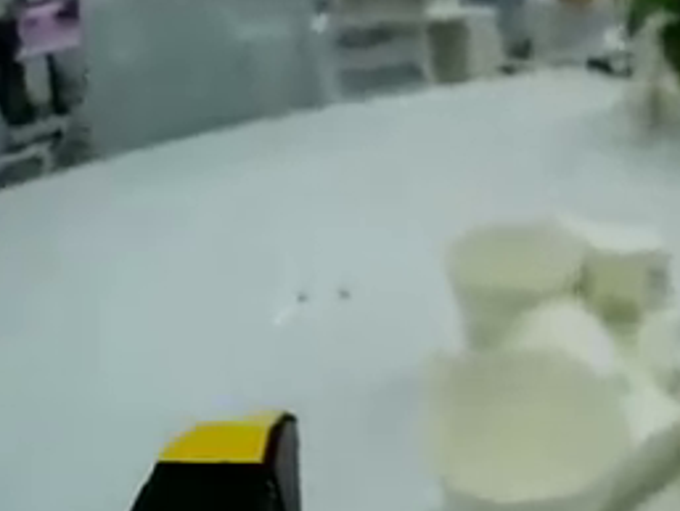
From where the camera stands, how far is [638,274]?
262 mm

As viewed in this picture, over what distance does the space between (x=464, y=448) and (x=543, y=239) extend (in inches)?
5.92

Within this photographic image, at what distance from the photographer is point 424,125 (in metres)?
0.827

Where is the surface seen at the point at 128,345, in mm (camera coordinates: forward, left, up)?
(415, 171, -71)

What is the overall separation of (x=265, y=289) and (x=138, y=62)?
635mm

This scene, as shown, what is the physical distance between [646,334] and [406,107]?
2.462 ft

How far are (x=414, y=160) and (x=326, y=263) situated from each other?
0.859ft

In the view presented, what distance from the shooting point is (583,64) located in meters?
1.150

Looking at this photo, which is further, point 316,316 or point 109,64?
point 109,64

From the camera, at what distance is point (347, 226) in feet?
1.786

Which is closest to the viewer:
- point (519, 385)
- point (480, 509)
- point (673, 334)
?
point (480, 509)

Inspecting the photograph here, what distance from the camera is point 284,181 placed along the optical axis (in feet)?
2.246

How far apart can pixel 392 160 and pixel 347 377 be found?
0.404m

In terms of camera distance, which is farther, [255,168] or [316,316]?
[255,168]

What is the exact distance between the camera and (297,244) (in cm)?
52.2

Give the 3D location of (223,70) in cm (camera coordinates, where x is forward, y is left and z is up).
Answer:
(94.2, 22.2, 30.2)

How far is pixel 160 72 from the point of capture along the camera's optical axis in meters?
0.914

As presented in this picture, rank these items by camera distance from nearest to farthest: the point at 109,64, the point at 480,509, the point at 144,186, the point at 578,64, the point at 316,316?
the point at 480,509 < the point at 316,316 < the point at 144,186 < the point at 109,64 < the point at 578,64

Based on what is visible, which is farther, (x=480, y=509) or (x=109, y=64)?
(x=109, y=64)

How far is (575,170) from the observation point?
0.583 meters

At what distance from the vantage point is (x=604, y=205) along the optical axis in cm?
49.5

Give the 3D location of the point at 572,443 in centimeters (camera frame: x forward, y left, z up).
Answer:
(17.1, -7.2, -6.5)

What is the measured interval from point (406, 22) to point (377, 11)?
12.8 centimetres
